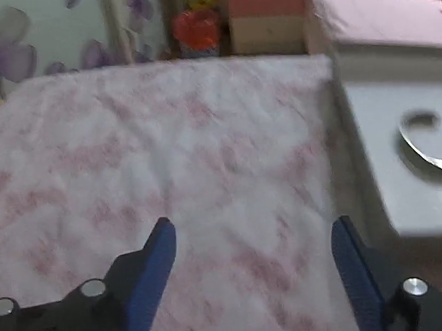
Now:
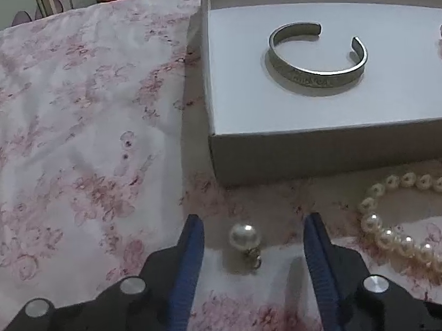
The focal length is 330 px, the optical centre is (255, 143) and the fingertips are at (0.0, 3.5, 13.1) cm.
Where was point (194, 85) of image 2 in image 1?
[338, 168]
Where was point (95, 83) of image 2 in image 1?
[233, 152]
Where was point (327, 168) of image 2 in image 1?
out of view
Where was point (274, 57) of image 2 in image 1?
[406, 147]
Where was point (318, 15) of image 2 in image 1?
[430, 99]
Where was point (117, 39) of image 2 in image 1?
[243, 104]
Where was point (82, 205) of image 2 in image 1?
[243, 281]
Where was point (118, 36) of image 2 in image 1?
[243, 101]
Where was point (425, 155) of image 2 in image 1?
out of view
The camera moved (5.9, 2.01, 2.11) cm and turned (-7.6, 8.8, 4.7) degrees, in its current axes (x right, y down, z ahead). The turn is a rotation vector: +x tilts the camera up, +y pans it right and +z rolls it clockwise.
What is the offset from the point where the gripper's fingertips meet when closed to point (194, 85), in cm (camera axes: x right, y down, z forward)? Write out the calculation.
In image 1: (338, 168)
Lens distortion: small
With the camera's turn undone = (338, 168) rotated by (7.6, -8.8, -4.7) degrees = (286, 119)
Parallax in x = 286 - 194 = 92 px
Pixels from centre = 286 - 255 = 31 px
Depth = (focal length * move right - pixels from centre * move ahead) / parallax = (330 * 5.9 - 31 * 2.11) / 92 = (1947 - 65.41) / 92 = 1881.59 / 92 = 20.5 cm
Right of the camera ≈ -3.9 cm
Down from the camera ≈ -3.7 cm
From the fingertips = (right, down, depth) - fingertips = (-3.9, -3.7, 20.5) - (0.0, 3.5, 13.1) = (-3.9, -7.2, 7.4) cm
Between the fingers? no
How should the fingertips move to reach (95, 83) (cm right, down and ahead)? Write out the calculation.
In image 1: (233, 152)
Lens distortion: too large to triangulate
Depth by eye ≈ 20.4 cm
Right of the camera ≈ -11.0 cm
Down from the camera ≈ -4.1 cm
From the fingertips = (right, down, depth) - fingertips = (-11.0, -4.1, 20.4) - (0.0, 3.5, 13.1) = (-11.0, -7.6, 7.3) cm
Between the fingers? no
